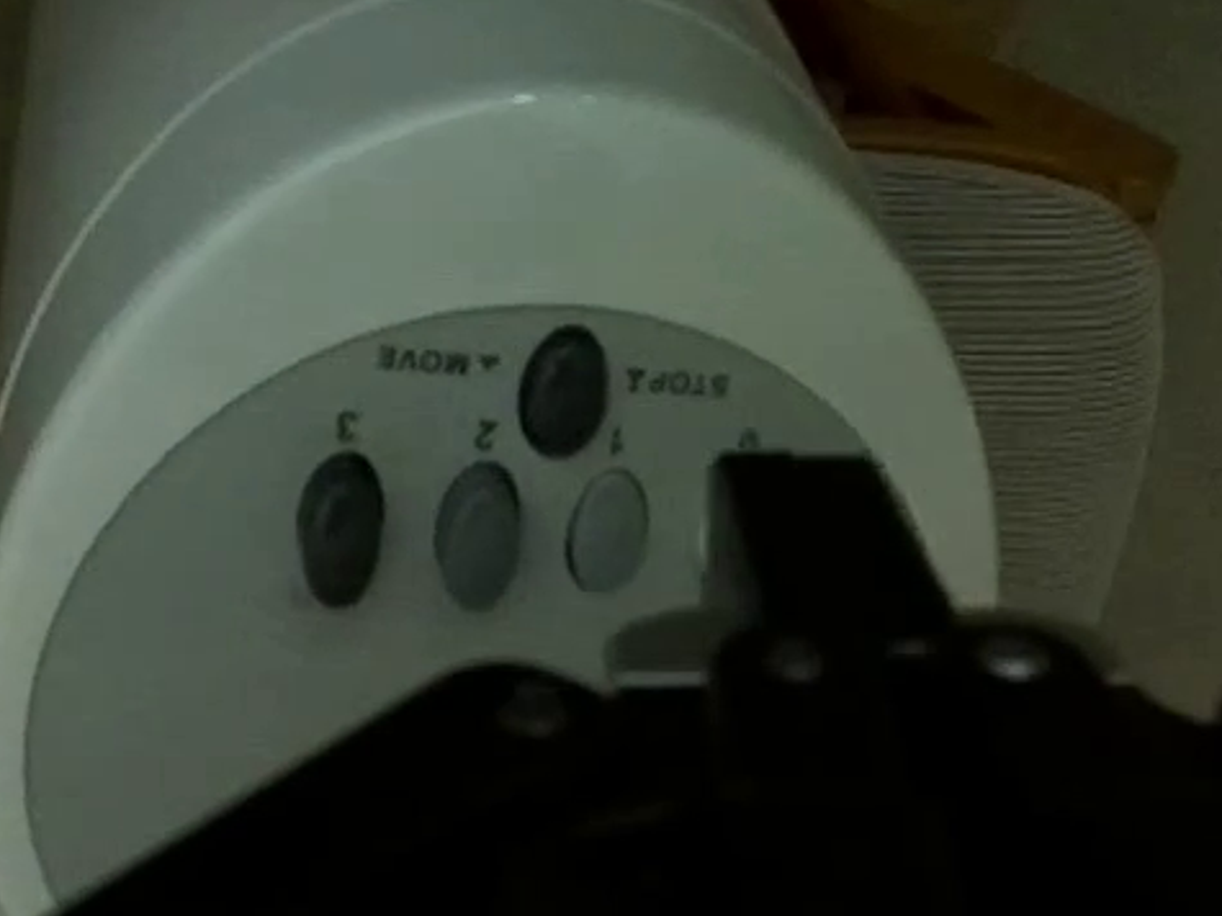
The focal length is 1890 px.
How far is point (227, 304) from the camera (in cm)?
23.9
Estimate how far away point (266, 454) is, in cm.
24.6
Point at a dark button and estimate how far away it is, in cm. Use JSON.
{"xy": [572, 371], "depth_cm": 24.7}
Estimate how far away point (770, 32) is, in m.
0.292
